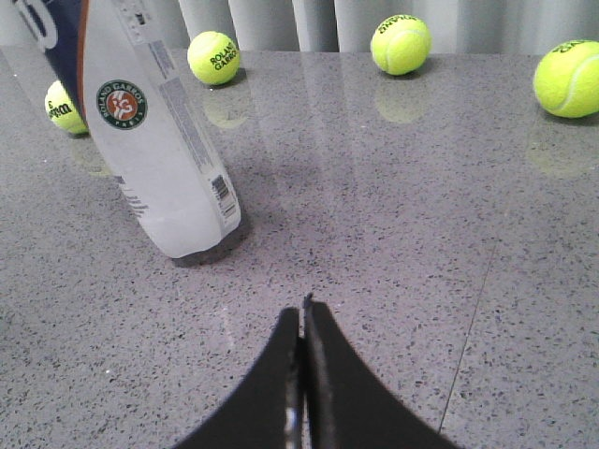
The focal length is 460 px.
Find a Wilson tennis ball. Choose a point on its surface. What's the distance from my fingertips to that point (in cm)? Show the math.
Where the fingertips would meet: at (308, 340), depth ≈ 11.7 cm
Wilson tennis ball: at (212, 55), depth ≈ 59.3 cm
Forward = object depth - fingertip depth = 59.3 - 11.7 = 47.6 cm
Right of the fingertips ≈ -11.0 cm
Down from the fingertips ≈ -23.4 cm
Total distance = sqrt(forward^2 + right^2 + down^2) = sqrt(47.6^2 + (-11.0)^2 + (-23.4)^2) = 54.2 cm
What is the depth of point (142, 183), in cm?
28.1
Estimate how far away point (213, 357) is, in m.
0.283
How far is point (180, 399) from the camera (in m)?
0.265
